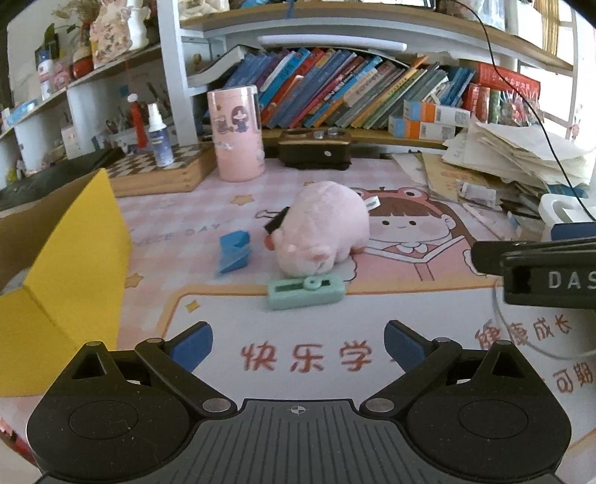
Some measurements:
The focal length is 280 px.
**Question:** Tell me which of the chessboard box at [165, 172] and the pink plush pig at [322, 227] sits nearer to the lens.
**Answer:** I'd say the pink plush pig.

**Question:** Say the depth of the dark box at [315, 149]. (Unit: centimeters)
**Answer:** The camera is 46.4 centimeters from the dark box at [315, 149].

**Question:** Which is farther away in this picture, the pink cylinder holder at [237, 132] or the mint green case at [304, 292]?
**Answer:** The farther one is the pink cylinder holder.

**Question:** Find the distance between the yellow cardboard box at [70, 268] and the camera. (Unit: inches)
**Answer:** Roughly 6.4 inches.

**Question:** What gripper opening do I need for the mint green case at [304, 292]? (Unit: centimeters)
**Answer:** 2.5 centimeters, roughly.

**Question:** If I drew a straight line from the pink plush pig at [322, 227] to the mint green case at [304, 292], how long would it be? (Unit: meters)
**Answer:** Around 0.057 meters, point to point.

